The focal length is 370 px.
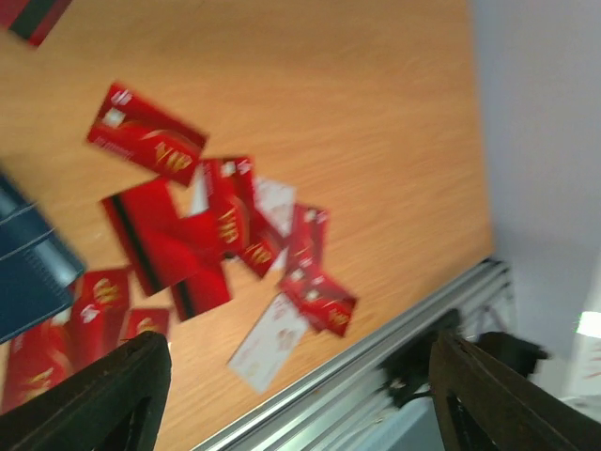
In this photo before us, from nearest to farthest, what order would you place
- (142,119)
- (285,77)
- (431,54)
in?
(142,119) < (285,77) < (431,54)

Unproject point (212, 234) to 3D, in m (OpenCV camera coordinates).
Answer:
(-0.076, 0.010, 0.331)

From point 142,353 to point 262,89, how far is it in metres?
0.322

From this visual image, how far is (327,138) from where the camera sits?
0.420m

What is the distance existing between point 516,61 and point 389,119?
31.8cm

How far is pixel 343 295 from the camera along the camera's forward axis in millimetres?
438

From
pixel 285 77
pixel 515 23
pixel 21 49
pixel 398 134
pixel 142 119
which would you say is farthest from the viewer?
pixel 515 23

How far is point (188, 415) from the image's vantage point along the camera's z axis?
1.042ft

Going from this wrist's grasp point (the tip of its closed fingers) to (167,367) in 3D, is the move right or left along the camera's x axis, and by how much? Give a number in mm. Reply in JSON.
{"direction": "left", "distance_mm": 36}

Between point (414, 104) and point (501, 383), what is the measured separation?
522 millimetres

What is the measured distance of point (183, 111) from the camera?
313 millimetres

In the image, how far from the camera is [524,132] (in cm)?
64.3

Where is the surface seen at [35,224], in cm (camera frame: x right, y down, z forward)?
(-14.6, 0.1, 20.3)

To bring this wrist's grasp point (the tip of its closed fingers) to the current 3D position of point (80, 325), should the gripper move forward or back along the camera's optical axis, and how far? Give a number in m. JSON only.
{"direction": "forward", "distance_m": 0.169}

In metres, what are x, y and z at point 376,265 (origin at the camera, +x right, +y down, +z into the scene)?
(0.102, 0.055, 0.477)

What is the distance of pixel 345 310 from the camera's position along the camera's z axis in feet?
1.447

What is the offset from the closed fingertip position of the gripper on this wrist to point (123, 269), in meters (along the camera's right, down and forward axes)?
(-0.135, 0.002, 0.188)

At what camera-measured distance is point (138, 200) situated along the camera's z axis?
0.290 metres

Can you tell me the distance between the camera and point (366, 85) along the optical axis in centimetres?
46.3

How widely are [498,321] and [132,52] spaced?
74.9cm

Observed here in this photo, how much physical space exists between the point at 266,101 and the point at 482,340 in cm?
40.1

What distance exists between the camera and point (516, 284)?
2.393 ft

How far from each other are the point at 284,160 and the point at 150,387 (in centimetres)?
31.1

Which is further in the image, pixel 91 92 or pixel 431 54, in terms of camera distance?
pixel 431 54

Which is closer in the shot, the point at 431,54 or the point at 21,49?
the point at 21,49

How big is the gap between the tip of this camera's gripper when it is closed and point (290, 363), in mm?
315
